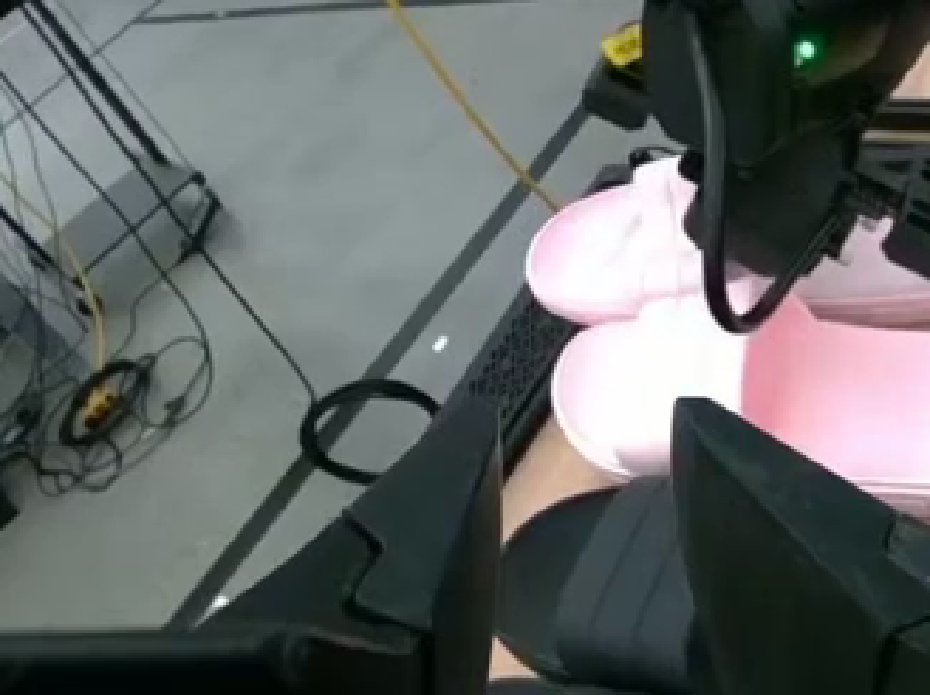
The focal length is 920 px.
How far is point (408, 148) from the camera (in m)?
2.789
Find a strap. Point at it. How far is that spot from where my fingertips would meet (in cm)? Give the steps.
Where the fingertips would meet: at (581, 428), depth ≈ 11.0 cm
Strap: at (623, 600), depth ≈ 33.7 cm
Ahead = object depth − fingertip depth = 33.7 − 11.0 = 22.7 cm
Right of the fingertips ≈ 3.7 cm
Down from the fingertips ≈ 10.3 cm
Distance = √(ahead² + right² + down²) = √(22.7² + 3.7² + 10.3²) = 25.2 cm
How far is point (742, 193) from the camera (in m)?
0.354
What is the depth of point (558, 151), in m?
2.419
